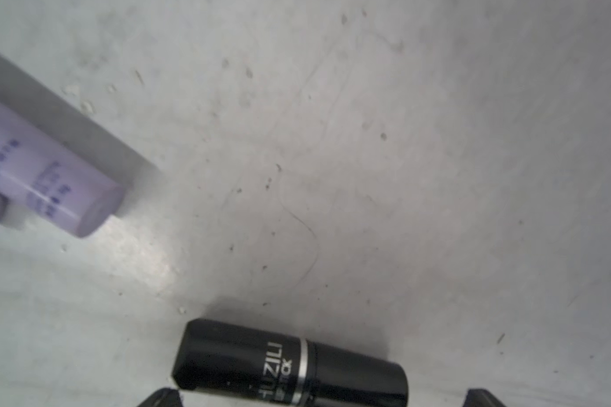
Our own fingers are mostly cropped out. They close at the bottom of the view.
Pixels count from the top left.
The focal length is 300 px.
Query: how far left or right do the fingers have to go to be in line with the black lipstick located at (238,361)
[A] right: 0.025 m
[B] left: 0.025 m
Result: [B]
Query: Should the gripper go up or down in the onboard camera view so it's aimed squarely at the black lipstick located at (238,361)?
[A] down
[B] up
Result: [B]
